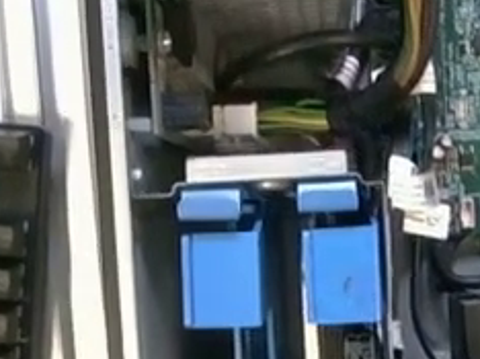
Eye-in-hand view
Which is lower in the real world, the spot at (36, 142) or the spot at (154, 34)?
The spot at (36, 142)
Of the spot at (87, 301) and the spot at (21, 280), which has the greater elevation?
The spot at (21, 280)
